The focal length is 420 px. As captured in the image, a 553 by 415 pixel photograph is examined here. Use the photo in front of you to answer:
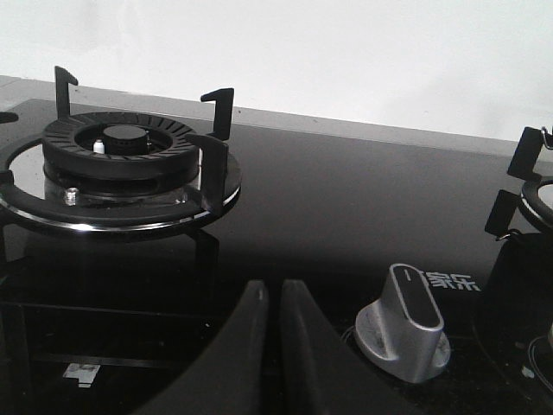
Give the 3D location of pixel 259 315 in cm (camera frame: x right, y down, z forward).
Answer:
(-0.4, 2.7, 9.1)

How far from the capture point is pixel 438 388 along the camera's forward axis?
18.6 cm

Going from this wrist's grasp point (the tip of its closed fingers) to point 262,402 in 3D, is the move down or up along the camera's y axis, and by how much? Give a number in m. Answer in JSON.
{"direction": "down", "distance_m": 0.052}

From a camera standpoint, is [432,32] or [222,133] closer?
[222,133]

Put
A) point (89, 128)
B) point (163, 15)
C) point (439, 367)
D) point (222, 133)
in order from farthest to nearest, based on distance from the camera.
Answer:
point (163, 15) > point (222, 133) > point (89, 128) > point (439, 367)

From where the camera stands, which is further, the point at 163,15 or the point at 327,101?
the point at 327,101

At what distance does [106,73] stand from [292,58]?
0.800 feet

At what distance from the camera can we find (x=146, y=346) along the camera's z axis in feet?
0.617

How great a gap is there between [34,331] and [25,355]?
0.045 ft

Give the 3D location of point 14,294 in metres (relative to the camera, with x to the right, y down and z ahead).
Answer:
(-0.126, 0.050, 0.206)

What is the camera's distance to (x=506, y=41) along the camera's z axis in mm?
556

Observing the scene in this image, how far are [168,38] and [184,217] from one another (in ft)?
1.146

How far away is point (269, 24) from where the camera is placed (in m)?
0.539

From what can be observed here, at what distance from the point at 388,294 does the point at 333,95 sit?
1.411ft

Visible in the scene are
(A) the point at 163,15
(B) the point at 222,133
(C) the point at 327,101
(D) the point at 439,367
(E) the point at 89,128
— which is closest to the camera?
(D) the point at 439,367

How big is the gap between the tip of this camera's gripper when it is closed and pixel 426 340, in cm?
8.5

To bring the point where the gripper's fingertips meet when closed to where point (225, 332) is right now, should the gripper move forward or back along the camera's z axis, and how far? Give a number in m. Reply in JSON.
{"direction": "back", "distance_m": 0.032}

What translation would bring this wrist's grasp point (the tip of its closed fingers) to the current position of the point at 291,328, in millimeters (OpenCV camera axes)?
(3, -4, -26)

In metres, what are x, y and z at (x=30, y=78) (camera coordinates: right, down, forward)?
(-0.322, -0.147, 0.563)

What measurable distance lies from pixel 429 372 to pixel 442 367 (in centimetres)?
1.0

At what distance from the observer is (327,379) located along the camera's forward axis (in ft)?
0.228

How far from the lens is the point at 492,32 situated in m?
0.551

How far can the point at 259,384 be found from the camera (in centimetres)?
7.0

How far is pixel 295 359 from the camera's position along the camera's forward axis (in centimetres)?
8.3

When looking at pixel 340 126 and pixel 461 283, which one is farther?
pixel 340 126

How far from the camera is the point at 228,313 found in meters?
0.213

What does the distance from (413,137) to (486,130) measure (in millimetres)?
122
